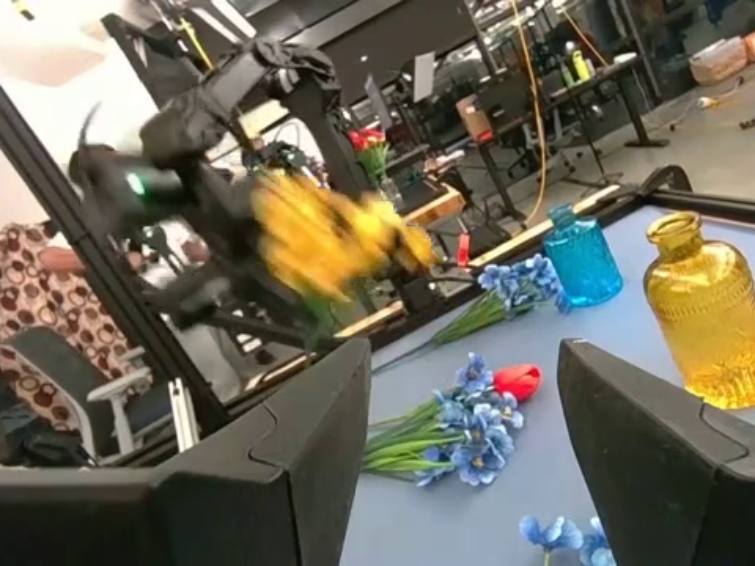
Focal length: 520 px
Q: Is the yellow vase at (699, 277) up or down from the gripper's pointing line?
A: down
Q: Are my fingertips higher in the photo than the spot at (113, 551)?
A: yes
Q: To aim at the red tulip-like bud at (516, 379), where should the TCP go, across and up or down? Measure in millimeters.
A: right 66 / down 186
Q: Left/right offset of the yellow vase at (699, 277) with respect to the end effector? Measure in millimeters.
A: right 154
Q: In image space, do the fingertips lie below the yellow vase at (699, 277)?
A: yes
